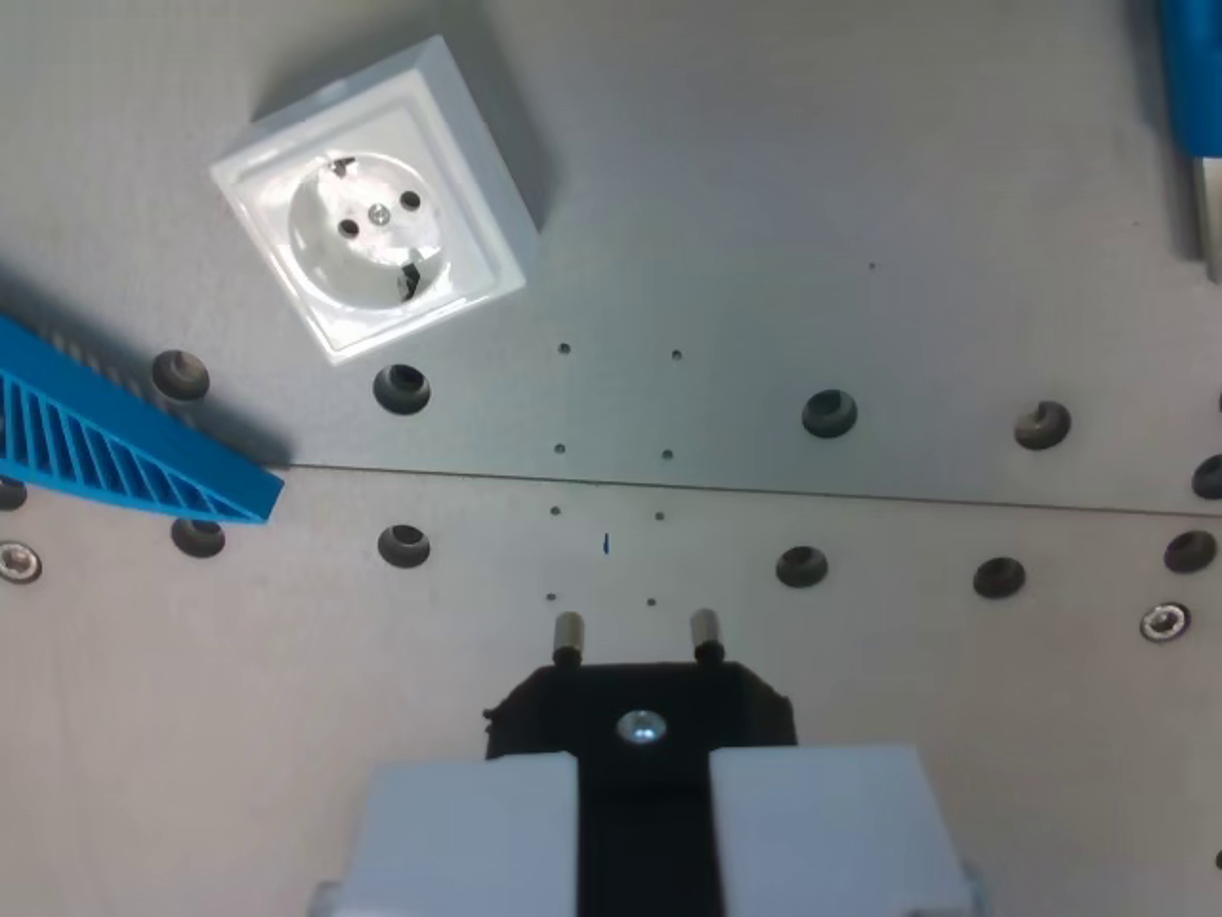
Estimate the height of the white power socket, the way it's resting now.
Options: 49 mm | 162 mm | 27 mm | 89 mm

49 mm

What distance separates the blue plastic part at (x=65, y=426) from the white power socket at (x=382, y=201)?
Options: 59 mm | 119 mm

119 mm

